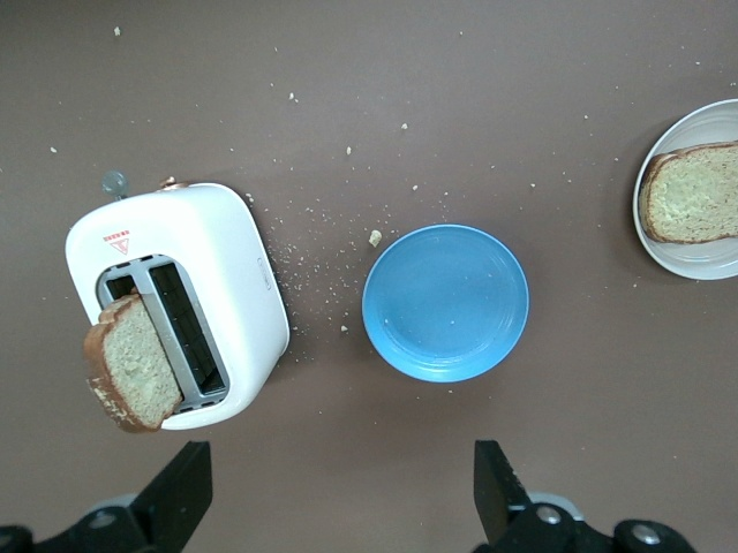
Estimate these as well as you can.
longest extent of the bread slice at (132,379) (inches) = 4.2
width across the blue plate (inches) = 7.8
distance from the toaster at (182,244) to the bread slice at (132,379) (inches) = 4.6
